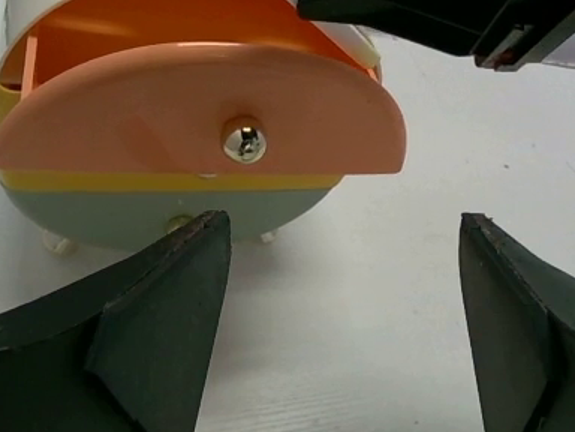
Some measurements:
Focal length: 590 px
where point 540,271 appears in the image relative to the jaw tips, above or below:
below
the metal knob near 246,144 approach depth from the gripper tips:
10.0 centimeters
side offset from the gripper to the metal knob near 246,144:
left by 5.1 centimeters
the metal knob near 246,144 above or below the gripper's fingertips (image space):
above
